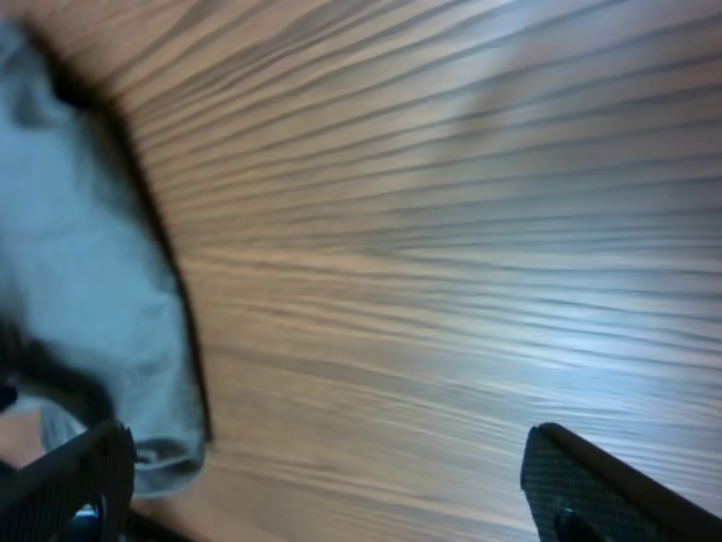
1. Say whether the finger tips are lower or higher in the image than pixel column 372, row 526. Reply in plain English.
The finger tips are higher in the image.
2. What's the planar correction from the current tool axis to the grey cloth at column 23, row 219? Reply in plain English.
Aligning the claw with the grey cloth at column 23, row 219 in the gripper frame takes 8.2 in left and 1.4 in down.
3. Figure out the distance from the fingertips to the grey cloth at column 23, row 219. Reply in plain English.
The gap between the jaw tips and the grey cloth is about 12.6 in.
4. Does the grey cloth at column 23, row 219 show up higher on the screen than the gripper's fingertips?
Yes.
